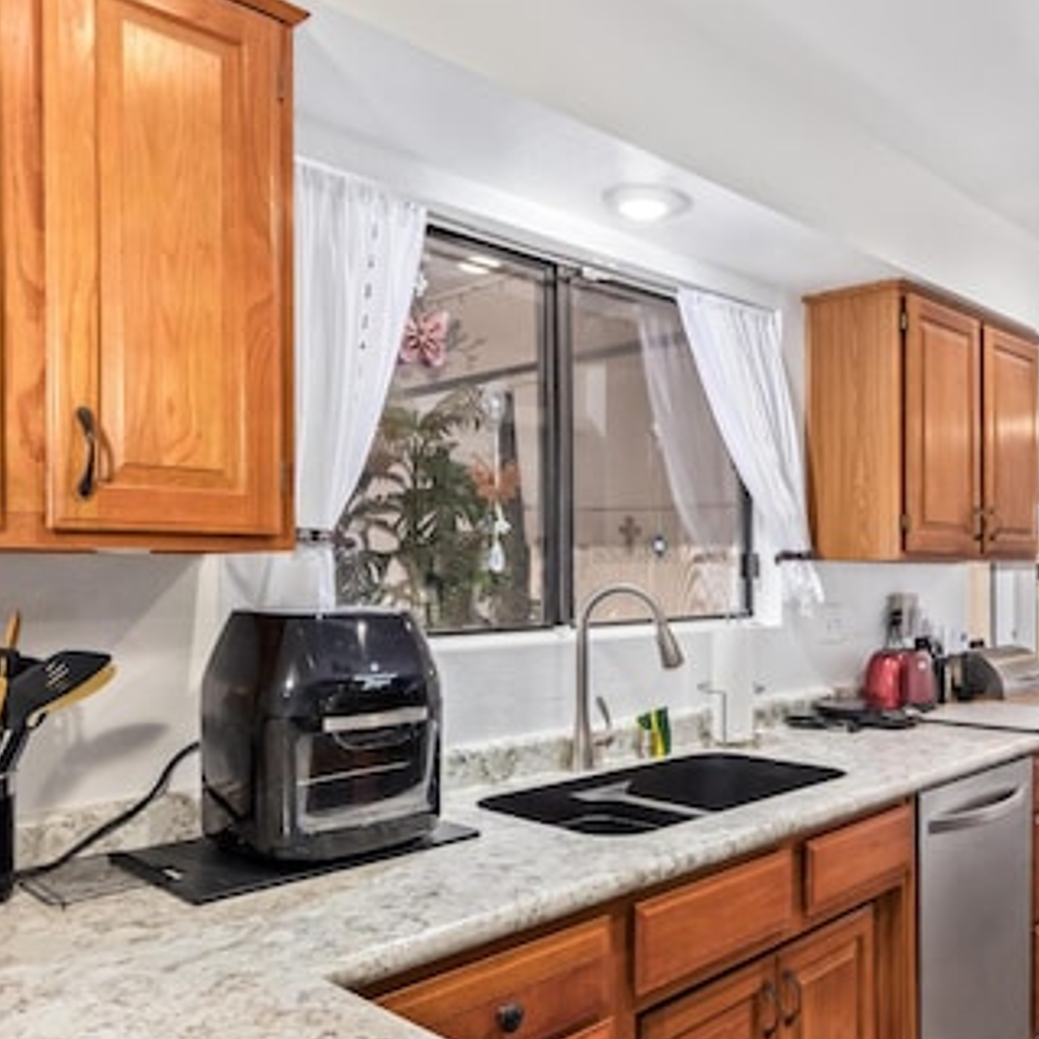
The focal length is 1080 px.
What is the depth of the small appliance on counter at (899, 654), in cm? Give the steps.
Edges: (894, 593), (894, 715)
Physical size ≈ 36.9 cm
Size in the image = 715 − 593 = 122 px
Depth = focal length × physical size ÷ size in the image = 1080 × 36.9 ÷ 122 = 326.7 cm
